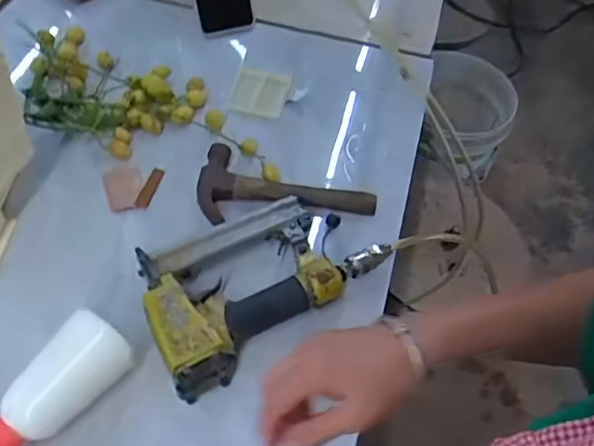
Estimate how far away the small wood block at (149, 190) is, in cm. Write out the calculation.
Opposite edges: (159, 168), (138, 209)
Real span ≈ 4.9 cm
Span in the image = √((159 - 138)² + (209 - 168)²) = 46 px
Focal length ≈ 570 px
Distance = focal length · real span / span in the image = 570 · 4.9 / 46 = 60.7 cm
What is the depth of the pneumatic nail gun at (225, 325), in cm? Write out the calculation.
Opposite edges: (154, 338), (389, 244)
Real span ≈ 23.7 cm
Span in the image = √((389 - 154)² + (338 - 244)²) = 253 px
Distance = focal length · real span / span in the image = 570 · 23.7 / 253 = 53.4 cm
